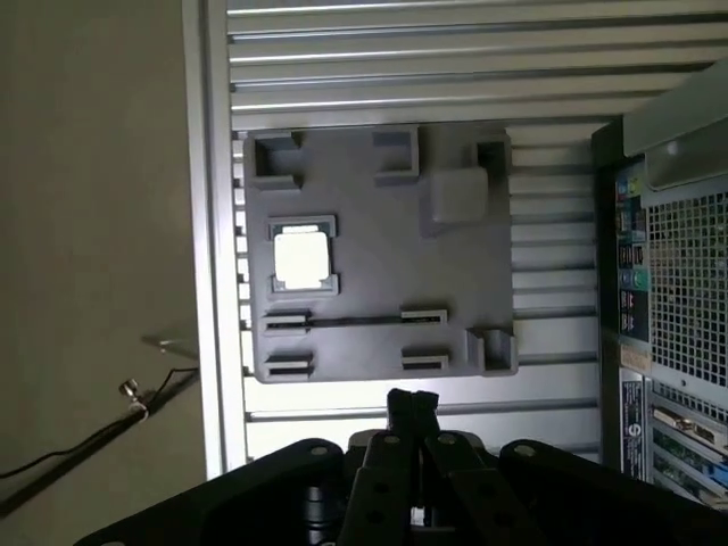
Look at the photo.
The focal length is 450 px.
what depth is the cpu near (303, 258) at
34.8cm
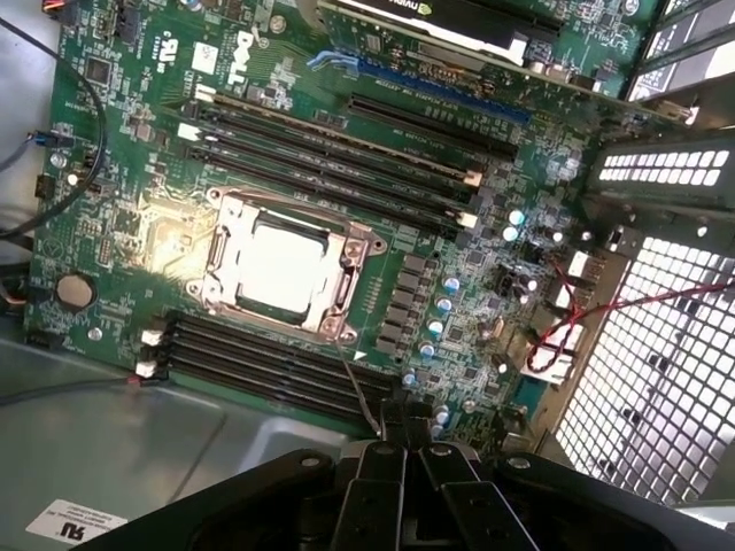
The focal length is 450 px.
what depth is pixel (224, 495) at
8.6cm
